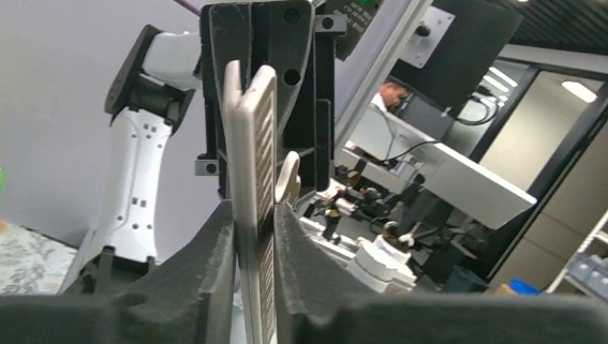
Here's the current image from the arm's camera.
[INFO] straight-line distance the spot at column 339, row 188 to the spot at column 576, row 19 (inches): 144.9
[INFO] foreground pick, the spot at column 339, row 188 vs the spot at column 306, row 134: spot at column 306, row 134
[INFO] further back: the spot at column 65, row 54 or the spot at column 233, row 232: spot at column 65, row 54
